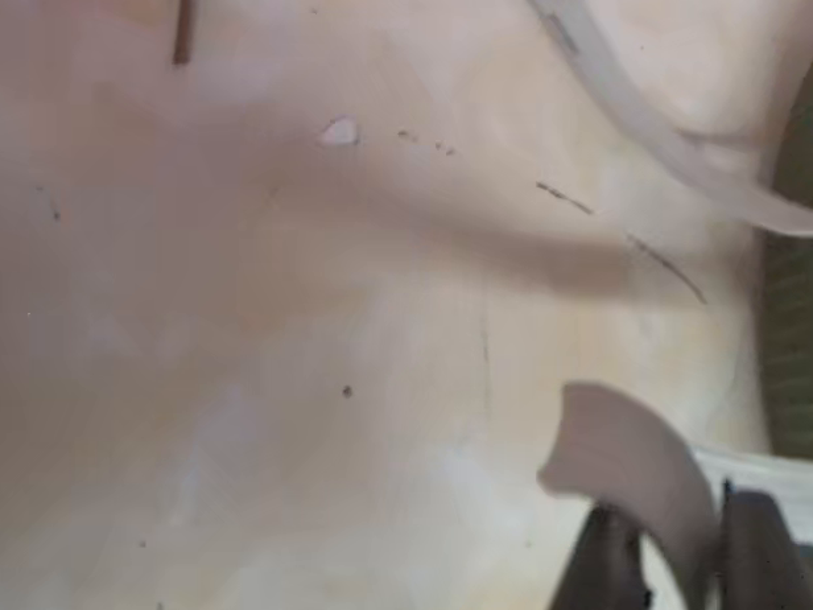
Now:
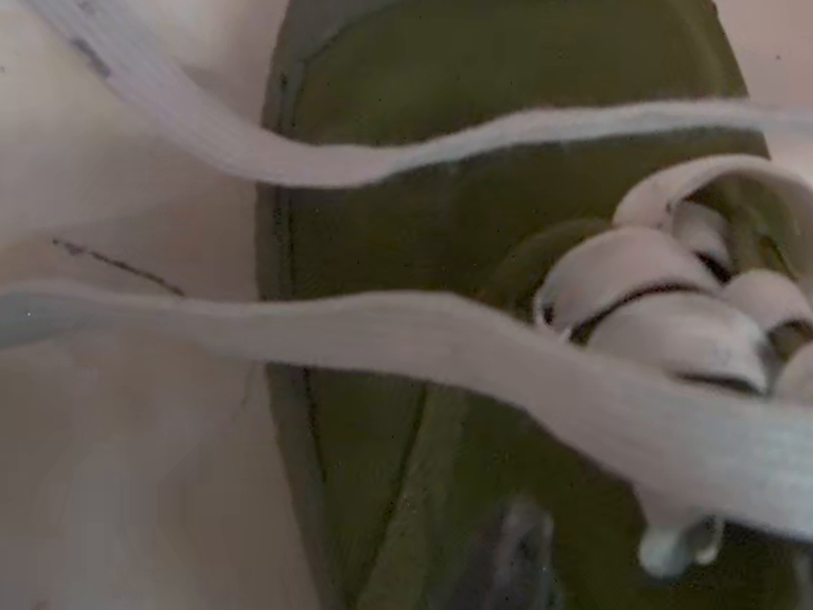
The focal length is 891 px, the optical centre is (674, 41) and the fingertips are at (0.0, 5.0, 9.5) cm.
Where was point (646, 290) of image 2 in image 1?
out of view
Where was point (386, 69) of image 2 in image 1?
out of view
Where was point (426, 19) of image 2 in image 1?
out of view
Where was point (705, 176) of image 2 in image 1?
out of view
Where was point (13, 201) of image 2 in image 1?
[608, 201]
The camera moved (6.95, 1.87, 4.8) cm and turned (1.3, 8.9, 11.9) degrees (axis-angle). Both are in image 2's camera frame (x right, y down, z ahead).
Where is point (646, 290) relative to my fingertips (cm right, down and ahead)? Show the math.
Same point in image 1: out of view, so can't triangulate
Depth by eye ≈ 11.6 cm
Right of the camera ≈ -0.4 cm
Down from the camera ≈ 3.0 cm
Offset = (right, down, depth) − fingertips = (-0.4, 3.0, 11.6) − (0.0, 5.0, 9.5) = (-0.4, -2.0, 2.1) cm
Between the fingers? no
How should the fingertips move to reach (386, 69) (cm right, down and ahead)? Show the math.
Same point in image 1: out of view, so can't triangulate
Depth by eye ≈ 14.9 cm
Right of the camera = (x − centre x) × depth / focal length = (386 − 674) × 14.9 / 891 = -4.8 cm
Down from the camera = (y − centre y) × depth / focal length = (69 − 41) × 14.9 / 891 = 0.5 cm
Offset = (right, down, depth) − fingertips = (-4.8, 0.5, 14.9) − (0.0, 5.0, 9.5) = (-4.8, -4.5, 5.4) cm
Between the fingers? no
